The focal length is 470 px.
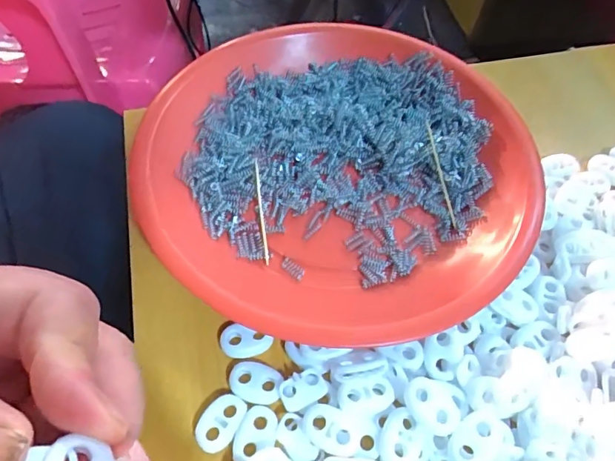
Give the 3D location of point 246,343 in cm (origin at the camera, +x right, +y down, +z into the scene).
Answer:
(-2.6, 4.7, 19.6)

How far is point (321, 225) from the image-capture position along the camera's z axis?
0.231m

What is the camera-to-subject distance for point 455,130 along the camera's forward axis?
252 millimetres

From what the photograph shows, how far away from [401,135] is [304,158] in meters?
0.054

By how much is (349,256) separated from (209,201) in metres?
0.074

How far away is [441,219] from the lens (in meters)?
0.236

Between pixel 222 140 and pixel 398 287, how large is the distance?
119 millimetres

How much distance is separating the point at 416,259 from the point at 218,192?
0.102 meters

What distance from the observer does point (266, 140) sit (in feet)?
0.827

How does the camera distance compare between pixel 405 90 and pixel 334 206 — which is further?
pixel 405 90

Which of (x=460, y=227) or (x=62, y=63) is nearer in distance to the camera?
(x=460, y=227)

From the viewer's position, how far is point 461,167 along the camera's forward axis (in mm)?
245

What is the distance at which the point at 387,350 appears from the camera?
0.190 meters

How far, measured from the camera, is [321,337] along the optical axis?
0.593ft

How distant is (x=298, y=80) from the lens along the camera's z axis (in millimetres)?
272

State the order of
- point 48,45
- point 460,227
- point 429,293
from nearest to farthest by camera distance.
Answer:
1. point 429,293
2. point 460,227
3. point 48,45

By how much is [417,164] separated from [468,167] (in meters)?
0.026

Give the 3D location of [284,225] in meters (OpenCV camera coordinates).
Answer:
(-0.011, -0.002, 0.228)

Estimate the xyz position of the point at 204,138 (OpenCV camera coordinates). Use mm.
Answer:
(-54, -48, 247)

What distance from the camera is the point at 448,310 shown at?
0.187 metres

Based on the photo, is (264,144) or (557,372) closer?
(557,372)

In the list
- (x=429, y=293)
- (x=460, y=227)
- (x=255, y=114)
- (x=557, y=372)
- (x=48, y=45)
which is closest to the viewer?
(x=557, y=372)

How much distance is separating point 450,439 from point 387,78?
193 millimetres
